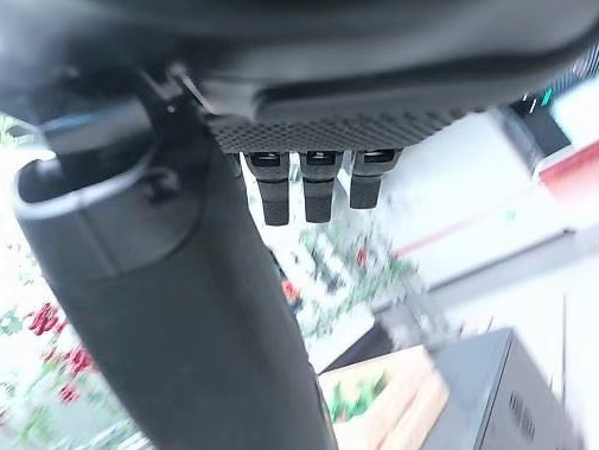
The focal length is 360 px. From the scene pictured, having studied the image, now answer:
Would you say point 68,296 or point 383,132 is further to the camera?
point 383,132

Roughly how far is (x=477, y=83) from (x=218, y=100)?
40 millimetres

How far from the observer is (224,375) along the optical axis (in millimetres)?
69

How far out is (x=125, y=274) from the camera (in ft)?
0.18

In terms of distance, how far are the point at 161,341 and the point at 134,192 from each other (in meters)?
0.03

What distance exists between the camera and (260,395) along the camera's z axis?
0.240 feet

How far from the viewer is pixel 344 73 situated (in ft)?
0.18

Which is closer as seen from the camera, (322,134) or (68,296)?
(68,296)

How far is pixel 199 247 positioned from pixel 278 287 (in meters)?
0.03

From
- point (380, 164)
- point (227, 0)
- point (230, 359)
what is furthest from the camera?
point (380, 164)

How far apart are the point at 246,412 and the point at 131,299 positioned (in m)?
0.04

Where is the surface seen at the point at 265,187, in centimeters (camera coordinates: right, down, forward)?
(-1.5, -1.6, 15.1)

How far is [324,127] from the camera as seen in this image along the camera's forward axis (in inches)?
3.63

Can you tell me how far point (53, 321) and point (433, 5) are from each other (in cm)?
119.3

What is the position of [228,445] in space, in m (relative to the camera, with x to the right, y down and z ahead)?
(-0.015, 0.047, 0.072)

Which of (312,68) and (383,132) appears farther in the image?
(383,132)

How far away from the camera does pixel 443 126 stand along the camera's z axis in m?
0.08

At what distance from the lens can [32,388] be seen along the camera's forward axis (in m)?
0.88

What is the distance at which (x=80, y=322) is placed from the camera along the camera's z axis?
0.06m

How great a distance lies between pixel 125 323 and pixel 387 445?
32.19 inches

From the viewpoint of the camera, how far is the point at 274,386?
75mm

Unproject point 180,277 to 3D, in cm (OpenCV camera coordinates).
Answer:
(-2.0, 0.9, 5.9)

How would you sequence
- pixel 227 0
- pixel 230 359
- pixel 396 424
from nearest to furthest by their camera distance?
1. pixel 227 0
2. pixel 230 359
3. pixel 396 424
